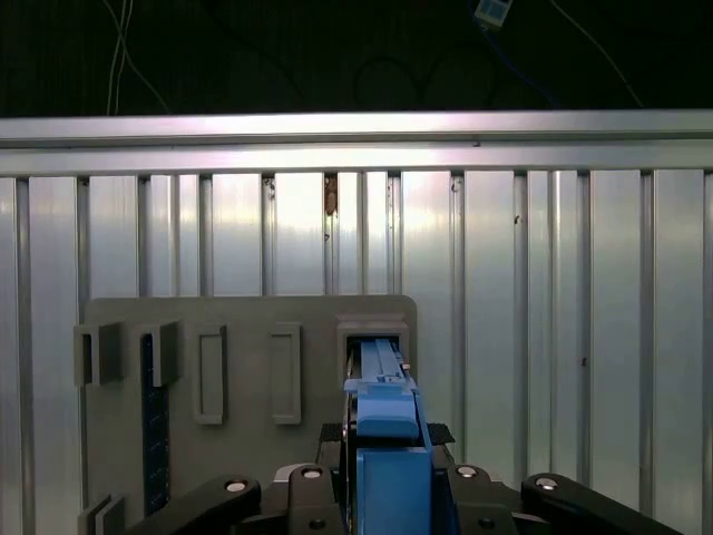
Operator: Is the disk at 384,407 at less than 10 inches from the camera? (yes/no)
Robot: yes
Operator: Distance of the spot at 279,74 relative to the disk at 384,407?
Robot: ~45.5 inches
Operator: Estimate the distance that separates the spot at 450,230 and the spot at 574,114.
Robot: ~4.2 inches
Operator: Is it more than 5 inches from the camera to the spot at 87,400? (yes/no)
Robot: yes
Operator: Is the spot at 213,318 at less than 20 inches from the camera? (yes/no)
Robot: yes
